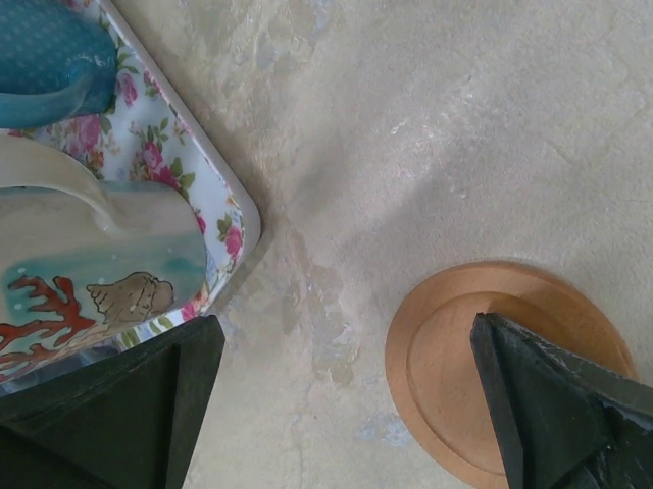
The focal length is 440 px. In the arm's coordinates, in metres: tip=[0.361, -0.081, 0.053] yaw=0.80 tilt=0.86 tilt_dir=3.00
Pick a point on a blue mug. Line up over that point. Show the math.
Blue mug: pixel (14, 51)
Spot straight below the gripper: (402, 298)
Offset right in the picture ≈ -0.166 m
Offset up in the picture ≈ 0.104 m
Picture right, in the arm's axes = (cos(yaw), sin(yaw)) = (cos(0.80), sin(0.80)) = (0.697, 0.717)
Picture up, in the arm's axes = (-sin(yaw), cos(yaw)) = (-0.717, 0.697)
Move = offset right × picture right + offset up × picture up = -0.166 × (0.697, 0.717) + 0.104 × (-0.717, 0.697) = (-0.190, -0.047) m
Goal = tip + move = (0.361, -0.081) + (-0.190, -0.047) = (0.171, -0.128) m
Distance to move = √((-0.190)² + (-0.047)²) = 0.196 m
Lined up already (within 0.02 m)? 0.196 ≥ 0.02, so no
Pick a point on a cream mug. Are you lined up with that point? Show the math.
Cream mug: pixel (55, 255)
Spot straight below the gripper: (402, 298)
Offset right in the picture ≈ -0.109 m
Offset up in the picture ≈ 0.018 m
Picture right, in the arm's axes = (cos(yaw), sin(yaw)) = (cos(0.80), sin(0.80)) = (0.697, 0.717)
Picture up, in the arm's axes = (-sin(yaw), cos(yaw)) = (-0.717, 0.697)
Move = offset right × picture right + offset up × picture up = -0.109 × (0.697, 0.717) + 0.018 × (-0.717, 0.697) = (-0.089, -0.066) m
Goal = tip + move = (0.361, -0.081) + (-0.089, -0.066) = (0.272, -0.147) m
Distance to move = √((-0.089)² + (-0.066)²) = 0.111 m
Lined up (within 0.02 m)? 0.111 ≥ 0.02, so no
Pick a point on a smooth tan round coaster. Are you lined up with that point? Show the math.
Smooth tan round coaster: pixel (453, 345)
Spot straight below the gripper: (402, 298)
Offset right in the picture ≈ 0.024 m
Offset up in the picture ≈ -0.014 m
Picture right, in the arm's axes = (cos(yaw), sin(yaw)) = (cos(0.80), sin(0.80)) = (0.697, 0.717)
Picture up, in the arm's axes = (-sin(yaw), cos(yaw)) = (-0.717, 0.697)
Move = offset right × picture right + offset up × picture up = 0.024 × (0.697, 0.717) + (-0.014) × (-0.717, 0.697) = (0.027, 0.007) m
Goal = tip + move = (0.361, -0.081) + (0.027, 0.007) = (0.388, -0.074) m
Distance to move = √(0.027² + 0.007²) = 0.028 m
Lined up (within 0.02 m)? 0.028 ≥ 0.02, so no
